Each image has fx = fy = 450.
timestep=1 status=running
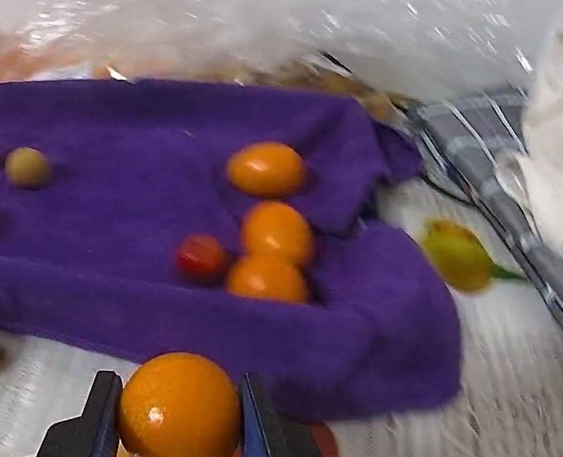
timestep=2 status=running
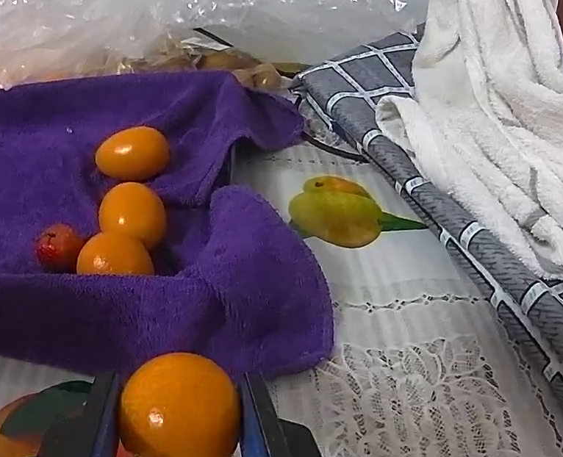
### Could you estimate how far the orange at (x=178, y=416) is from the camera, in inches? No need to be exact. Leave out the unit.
4

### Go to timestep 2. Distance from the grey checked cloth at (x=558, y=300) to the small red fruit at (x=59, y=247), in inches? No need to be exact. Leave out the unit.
9

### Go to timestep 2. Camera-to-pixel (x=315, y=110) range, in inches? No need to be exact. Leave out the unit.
13

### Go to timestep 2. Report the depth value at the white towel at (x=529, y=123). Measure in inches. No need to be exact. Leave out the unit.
8

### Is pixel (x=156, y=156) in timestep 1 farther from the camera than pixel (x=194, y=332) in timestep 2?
yep

